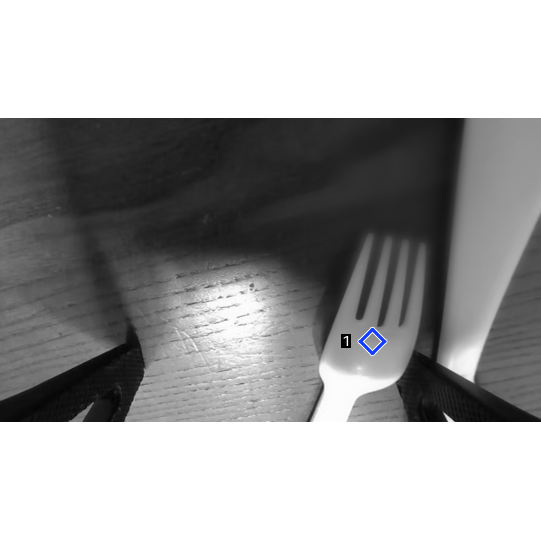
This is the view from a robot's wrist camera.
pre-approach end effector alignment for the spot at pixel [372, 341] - Right: 3.1 cm, up: 1.8 cm
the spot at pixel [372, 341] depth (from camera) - 8.0 cm
